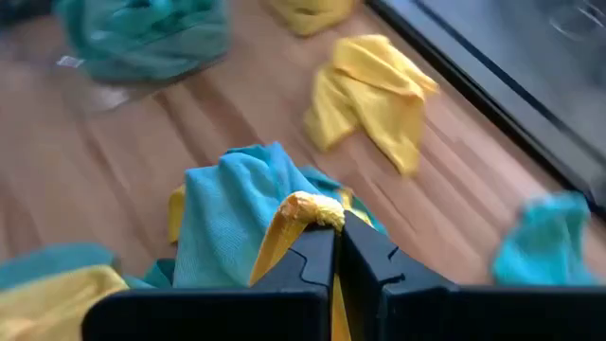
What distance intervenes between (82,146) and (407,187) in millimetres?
425

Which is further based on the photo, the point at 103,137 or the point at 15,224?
the point at 103,137

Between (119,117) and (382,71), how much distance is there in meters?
0.38

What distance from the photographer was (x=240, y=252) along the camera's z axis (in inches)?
11.56

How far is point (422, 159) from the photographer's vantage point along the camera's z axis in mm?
437

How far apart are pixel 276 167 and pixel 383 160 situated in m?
0.17

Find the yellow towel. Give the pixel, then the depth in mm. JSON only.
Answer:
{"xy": [308, 208], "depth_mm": 91}

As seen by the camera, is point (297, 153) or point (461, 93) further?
point (461, 93)

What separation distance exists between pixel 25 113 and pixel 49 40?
13.1cm

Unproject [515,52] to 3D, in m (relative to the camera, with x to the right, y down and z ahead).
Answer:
(1.268, -0.729, 1.869)

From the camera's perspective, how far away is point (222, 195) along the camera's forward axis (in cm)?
31.7

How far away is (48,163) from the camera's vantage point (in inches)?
14.55

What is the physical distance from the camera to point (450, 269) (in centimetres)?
37.3

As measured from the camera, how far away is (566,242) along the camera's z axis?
1.258 ft

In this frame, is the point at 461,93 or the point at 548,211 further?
the point at 461,93

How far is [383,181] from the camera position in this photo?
0.41 meters

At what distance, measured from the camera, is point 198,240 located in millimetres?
304

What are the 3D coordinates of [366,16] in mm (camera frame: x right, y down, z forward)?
(104, -280, 554)
